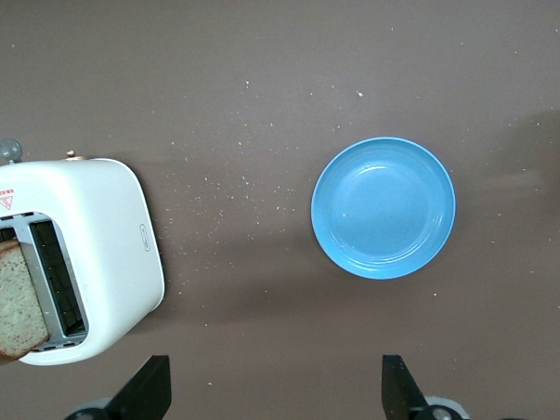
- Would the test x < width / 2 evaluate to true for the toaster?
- yes
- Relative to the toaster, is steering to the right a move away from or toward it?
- away from
